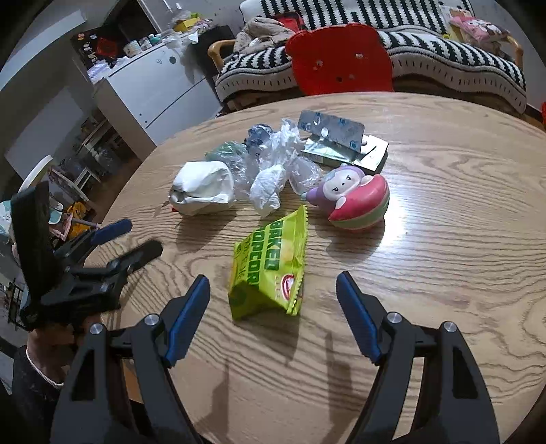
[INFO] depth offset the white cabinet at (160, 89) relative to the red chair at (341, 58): 0.53 meters
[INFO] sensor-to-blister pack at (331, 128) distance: 0.22 meters
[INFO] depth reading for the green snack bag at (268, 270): 0.13 meters
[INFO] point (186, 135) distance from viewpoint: 0.49 meters
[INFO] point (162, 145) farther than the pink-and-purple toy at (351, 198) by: 0.39 meters
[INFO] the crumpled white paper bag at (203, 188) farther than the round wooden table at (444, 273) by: 0.09 meters
